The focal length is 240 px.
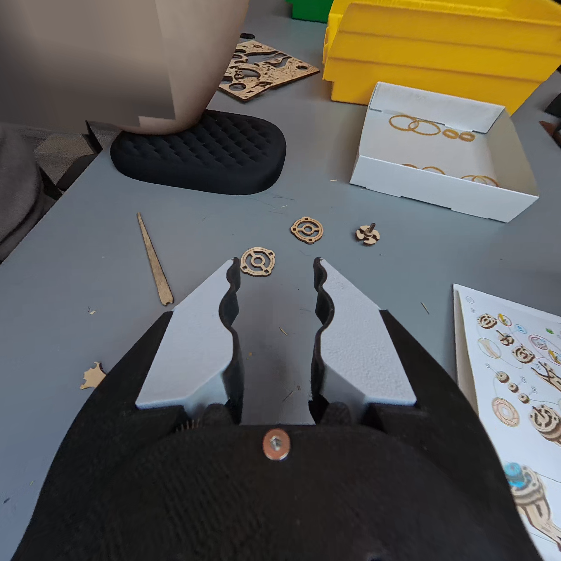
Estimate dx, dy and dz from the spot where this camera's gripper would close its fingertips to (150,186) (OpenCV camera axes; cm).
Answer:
(-13.2, -8.4, 8.9)

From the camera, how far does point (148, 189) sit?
241mm

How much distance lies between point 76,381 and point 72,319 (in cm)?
4.6

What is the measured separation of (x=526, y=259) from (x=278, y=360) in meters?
0.251

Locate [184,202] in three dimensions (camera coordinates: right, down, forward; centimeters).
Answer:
(-9.6, -7.8, 23.5)

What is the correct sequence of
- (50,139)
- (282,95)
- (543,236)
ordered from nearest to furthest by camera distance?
(543,236)
(282,95)
(50,139)

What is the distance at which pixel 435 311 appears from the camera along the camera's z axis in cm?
18.9

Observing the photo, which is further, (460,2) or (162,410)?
(460,2)

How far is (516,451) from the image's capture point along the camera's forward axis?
0.129 meters

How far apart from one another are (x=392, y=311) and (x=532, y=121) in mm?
436

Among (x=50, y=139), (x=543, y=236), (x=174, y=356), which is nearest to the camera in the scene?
(x=174, y=356)

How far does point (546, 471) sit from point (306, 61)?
60.5 cm

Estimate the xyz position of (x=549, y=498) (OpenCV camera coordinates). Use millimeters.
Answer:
(137, 111, 120)

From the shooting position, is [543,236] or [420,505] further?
[543,236]

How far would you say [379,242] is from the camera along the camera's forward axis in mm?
222

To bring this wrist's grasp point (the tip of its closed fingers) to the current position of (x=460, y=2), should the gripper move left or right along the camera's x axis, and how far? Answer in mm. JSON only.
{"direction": "right", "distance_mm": 290}

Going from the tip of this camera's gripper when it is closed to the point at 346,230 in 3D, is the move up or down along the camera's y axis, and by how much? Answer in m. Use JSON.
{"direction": "up", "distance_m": 0.036}

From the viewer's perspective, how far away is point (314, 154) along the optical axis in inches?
11.35

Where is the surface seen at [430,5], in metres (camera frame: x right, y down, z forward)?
(0.244, -0.447, 0.383)

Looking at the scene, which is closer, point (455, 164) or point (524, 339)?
point (524, 339)

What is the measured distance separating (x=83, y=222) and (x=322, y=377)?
25.2cm

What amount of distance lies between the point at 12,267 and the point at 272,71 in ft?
1.407

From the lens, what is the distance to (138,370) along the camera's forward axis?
0.070m

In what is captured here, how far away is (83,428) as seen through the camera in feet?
0.186

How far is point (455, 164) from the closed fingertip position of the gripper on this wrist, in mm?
290

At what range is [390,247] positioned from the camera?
0.220 metres

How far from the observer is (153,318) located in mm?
173
